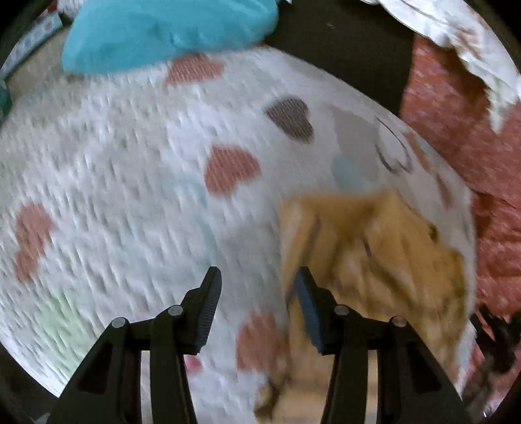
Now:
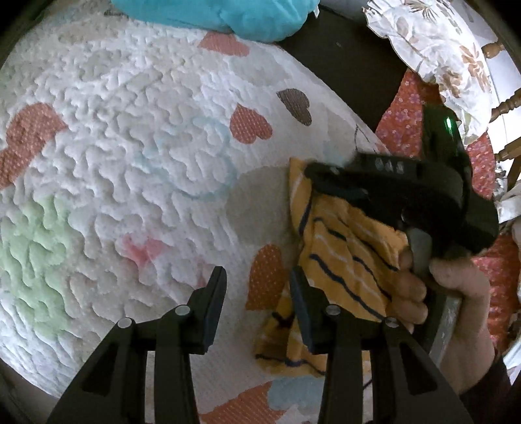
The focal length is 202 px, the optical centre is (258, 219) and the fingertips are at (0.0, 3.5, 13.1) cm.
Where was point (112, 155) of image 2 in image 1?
[96, 249]
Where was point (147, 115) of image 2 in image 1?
[118, 196]
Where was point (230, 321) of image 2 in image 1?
[225, 390]
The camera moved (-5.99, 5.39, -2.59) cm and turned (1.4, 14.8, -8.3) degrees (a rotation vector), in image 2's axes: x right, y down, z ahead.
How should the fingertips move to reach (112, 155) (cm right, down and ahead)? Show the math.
Match in image 1: (96, 249)
Lens distortion: too large to triangulate
Depth ~ 11.5 cm
Right of the camera ~ -10.8 cm
Down from the camera ~ -4.8 cm
From the fingertips = (right, down, depth) - fingertips = (-10.8, -4.8, 11.5) - (0.0, 3.5, 13.1) = (-10.8, -8.3, -1.6) cm
If I closed now, would that point be between the fingertips? no
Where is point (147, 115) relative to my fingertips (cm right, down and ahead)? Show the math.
Match in image 1: (118, 196)
Lens distortion: too large to triangulate
Depth ~ 14.0 cm
Right of the camera ~ -9.7 cm
Down from the camera ~ -9.2 cm
From the fingertips = (right, down, depth) - fingertips = (-9.7, -9.2, 14.0) - (0.0, 3.5, 13.1) = (-9.7, -12.7, 0.9) cm
If I closed now, would that point be between the fingertips? no
